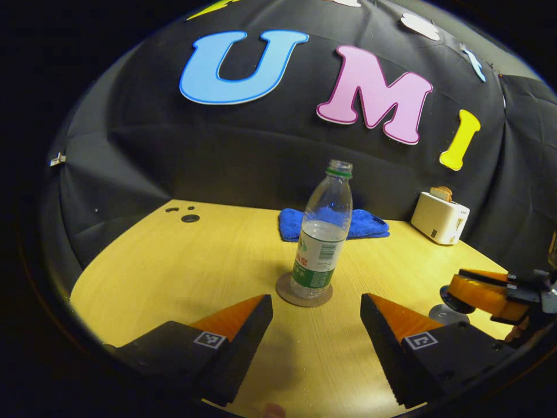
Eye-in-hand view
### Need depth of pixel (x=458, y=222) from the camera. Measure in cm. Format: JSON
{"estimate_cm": 40.0}

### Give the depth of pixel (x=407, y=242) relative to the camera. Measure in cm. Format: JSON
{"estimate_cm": 46.0}

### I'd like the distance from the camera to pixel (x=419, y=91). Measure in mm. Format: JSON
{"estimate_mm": 341}

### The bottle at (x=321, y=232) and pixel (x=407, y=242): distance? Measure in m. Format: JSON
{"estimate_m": 0.427}

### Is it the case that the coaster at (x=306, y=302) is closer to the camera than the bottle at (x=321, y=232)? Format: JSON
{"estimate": false}

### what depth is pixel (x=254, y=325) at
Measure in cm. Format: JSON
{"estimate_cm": 10.3}

